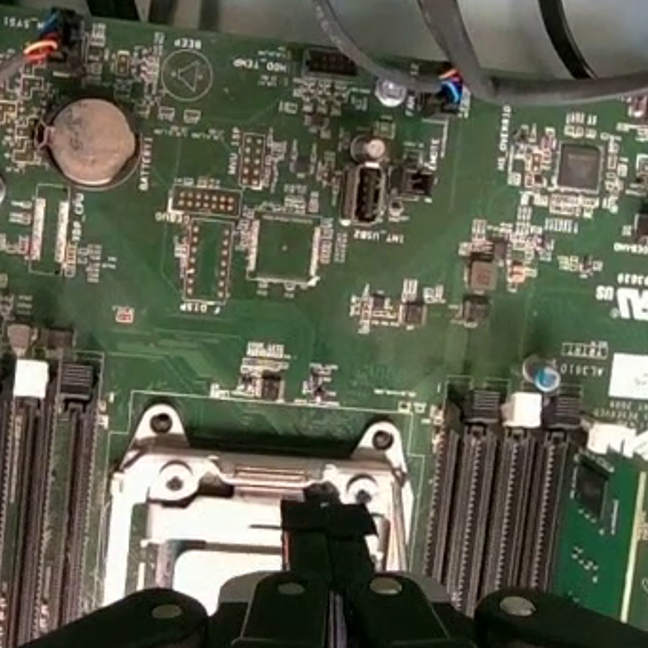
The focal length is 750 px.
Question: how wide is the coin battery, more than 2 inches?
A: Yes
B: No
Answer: B: No

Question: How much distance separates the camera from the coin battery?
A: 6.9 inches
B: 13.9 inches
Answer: A: 6.9 inches

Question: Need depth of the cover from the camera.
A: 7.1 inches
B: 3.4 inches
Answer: A: 7.1 inches

